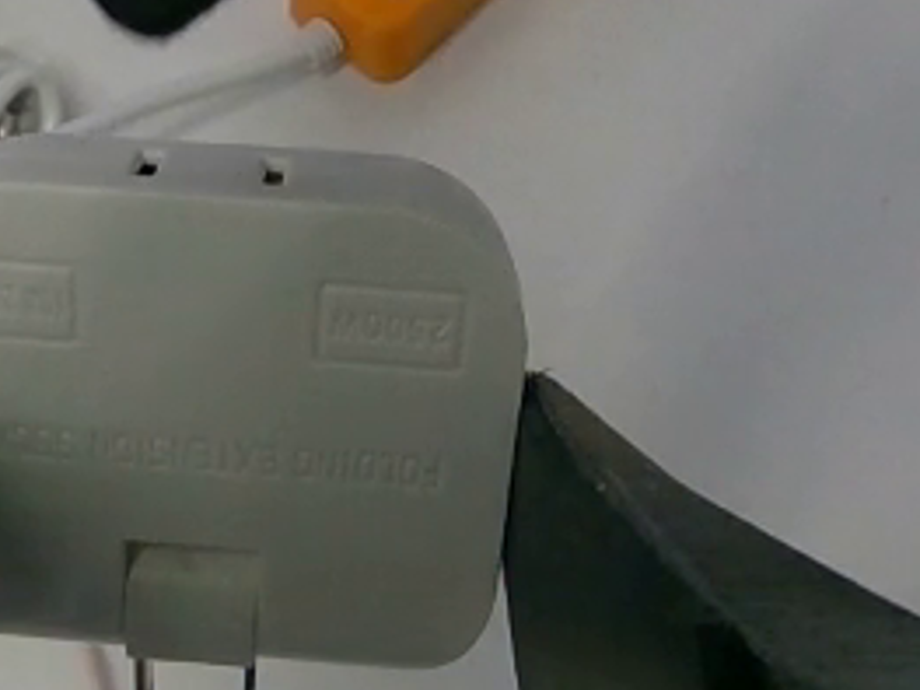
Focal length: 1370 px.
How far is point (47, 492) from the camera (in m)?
0.142
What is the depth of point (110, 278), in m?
0.134
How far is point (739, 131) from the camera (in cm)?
43.0
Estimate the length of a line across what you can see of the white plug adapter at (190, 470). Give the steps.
True size ≈ 5.6 cm
Opposite edges: (178, 659), (213, 149)
Size in pixels = √((213 − 178)² + (659 − 149)²) = 511 px
